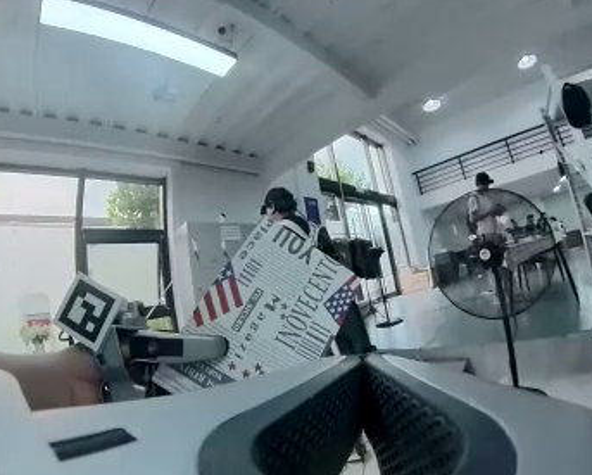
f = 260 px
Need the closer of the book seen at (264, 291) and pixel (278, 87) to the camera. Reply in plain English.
Of the book seen at (264, 291) and pixel (278, 87), the lower depth value goes to the book seen at (264, 291).

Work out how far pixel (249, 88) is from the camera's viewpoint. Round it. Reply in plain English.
The estimated depth of pixel (249, 88) from the camera is 2.3 m.

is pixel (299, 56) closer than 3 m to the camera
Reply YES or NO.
YES

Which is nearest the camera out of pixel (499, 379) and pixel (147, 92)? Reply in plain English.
Of the two, pixel (499, 379) and pixel (147, 92), the one nearest the camera is pixel (499, 379).

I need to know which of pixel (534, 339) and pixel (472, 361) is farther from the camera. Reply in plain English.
Checking pixel (534, 339) against pixel (472, 361), the farther from the camera turns out to be pixel (472, 361).

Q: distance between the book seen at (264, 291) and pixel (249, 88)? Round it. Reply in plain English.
The actual distance between the book seen at (264, 291) and pixel (249, 88) is close to 2.4 m.

